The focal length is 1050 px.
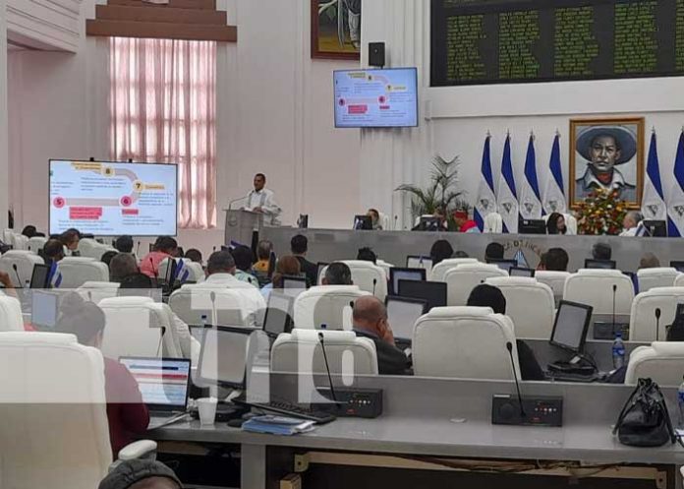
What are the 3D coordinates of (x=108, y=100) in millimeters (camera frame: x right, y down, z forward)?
(-4244, -2609, 19078)

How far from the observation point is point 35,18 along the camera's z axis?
1736 cm

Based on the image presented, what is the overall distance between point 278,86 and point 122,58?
2.88 metres

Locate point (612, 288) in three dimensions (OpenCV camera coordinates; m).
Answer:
(2.07, 0.34, 8.02)

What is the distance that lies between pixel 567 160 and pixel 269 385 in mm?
12462

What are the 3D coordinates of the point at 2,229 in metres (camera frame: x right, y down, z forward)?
(-5.06, -0.22, 15.64)

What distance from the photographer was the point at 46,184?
19062 mm

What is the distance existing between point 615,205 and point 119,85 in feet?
30.7

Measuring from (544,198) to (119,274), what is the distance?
9.26 metres

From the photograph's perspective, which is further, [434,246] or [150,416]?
[434,246]

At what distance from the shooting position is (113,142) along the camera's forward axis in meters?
19.0

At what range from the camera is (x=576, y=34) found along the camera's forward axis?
15680 mm

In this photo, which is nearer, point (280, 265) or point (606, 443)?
point (606, 443)

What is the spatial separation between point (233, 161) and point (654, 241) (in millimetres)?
8931

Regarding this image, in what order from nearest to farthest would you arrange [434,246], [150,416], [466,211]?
[150,416], [434,246], [466,211]

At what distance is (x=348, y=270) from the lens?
8031 mm

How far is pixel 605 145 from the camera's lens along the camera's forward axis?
1606cm

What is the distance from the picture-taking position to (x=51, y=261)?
401 inches

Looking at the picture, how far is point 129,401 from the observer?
4.04 m

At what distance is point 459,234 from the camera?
1326 centimetres

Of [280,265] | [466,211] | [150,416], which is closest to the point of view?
[150,416]

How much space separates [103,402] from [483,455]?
54.5 inches

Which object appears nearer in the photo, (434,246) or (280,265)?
(280,265)
